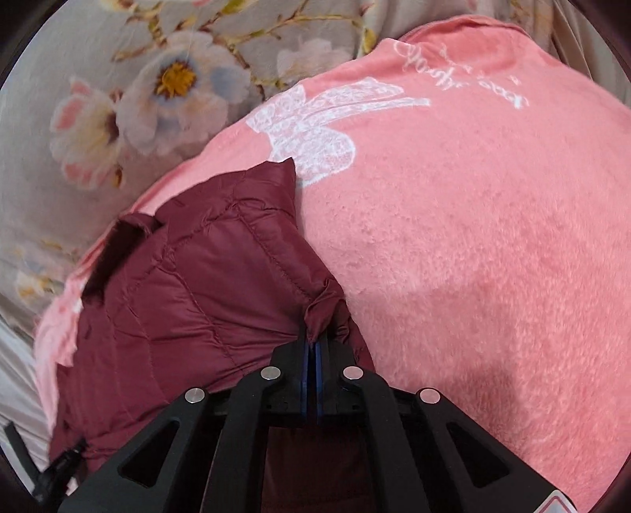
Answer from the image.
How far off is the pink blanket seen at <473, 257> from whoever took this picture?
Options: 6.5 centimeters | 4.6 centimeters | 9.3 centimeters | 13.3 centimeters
9.3 centimeters
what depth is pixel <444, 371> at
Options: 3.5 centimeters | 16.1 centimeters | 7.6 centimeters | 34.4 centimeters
7.6 centimeters
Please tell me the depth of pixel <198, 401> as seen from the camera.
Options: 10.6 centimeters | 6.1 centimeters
6.1 centimeters
